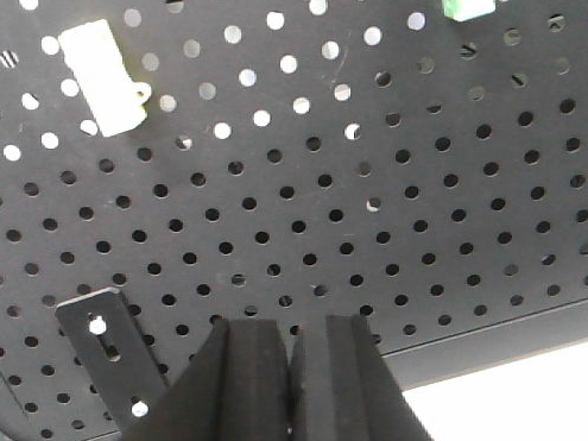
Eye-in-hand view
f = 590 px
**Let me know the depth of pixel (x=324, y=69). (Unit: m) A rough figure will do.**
The depth is 0.21m.

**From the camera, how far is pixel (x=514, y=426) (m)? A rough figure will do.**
0.26m, roughly.

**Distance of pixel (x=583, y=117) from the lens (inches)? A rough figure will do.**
Looks like 9in.

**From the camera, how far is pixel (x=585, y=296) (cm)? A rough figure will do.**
Somewhere near 26cm.

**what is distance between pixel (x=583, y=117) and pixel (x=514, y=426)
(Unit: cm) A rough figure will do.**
Roughly 13cm in a straight line.

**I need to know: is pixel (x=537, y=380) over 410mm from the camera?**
nope

